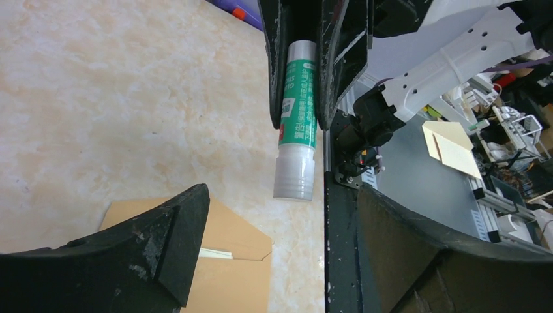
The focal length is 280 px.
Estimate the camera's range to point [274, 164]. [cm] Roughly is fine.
Estimated at 49 centimeters.
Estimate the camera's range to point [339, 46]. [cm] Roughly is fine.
Estimated at 17 centimeters.
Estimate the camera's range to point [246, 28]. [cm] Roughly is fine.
Estimated at 65 centimeters.
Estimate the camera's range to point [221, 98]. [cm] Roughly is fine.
Estimated at 51 centimeters.
